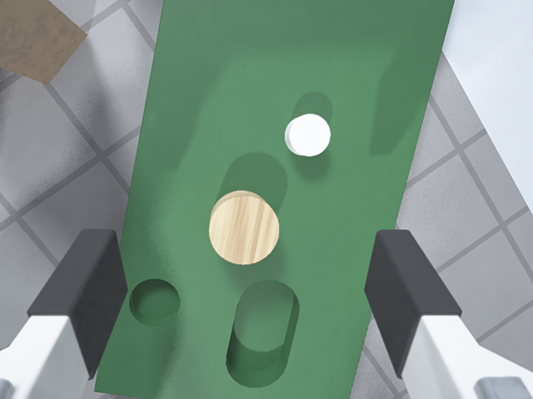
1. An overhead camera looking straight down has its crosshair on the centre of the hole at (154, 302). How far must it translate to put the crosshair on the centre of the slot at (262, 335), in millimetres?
43
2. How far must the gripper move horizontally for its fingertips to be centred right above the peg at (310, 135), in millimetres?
42
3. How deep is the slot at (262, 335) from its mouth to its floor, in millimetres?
11
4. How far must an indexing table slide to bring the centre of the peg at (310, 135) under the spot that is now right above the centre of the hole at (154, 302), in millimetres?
83
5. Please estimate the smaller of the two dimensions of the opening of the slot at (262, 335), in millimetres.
25
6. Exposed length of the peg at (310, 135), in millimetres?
9
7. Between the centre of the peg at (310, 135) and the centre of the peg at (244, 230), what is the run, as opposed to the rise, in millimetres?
39
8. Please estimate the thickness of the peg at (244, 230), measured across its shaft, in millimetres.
23
